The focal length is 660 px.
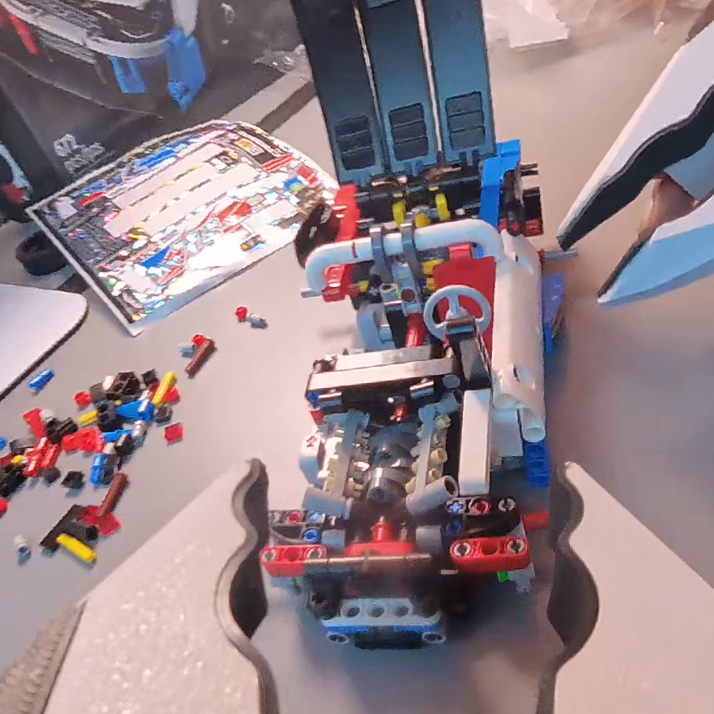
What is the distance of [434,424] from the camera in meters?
0.217

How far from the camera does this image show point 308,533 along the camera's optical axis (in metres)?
0.206

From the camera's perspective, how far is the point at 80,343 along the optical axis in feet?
1.361

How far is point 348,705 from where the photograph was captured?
185mm

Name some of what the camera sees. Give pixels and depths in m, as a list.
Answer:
- part-built lego car (416, 388): 0.217 m
- sticker sheet (180, 219): 0.464 m

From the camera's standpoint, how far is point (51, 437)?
0.336m

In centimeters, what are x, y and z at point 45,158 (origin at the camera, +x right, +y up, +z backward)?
(-22.6, 13.1, -55.8)

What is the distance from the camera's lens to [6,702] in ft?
0.237

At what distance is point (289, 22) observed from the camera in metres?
0.670

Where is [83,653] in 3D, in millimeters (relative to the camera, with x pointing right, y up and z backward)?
(-35, -38, -80)

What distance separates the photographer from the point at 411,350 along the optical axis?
9.20 inches

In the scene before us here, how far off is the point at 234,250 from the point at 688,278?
28.4cm

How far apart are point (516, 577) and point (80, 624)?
0.139 meters
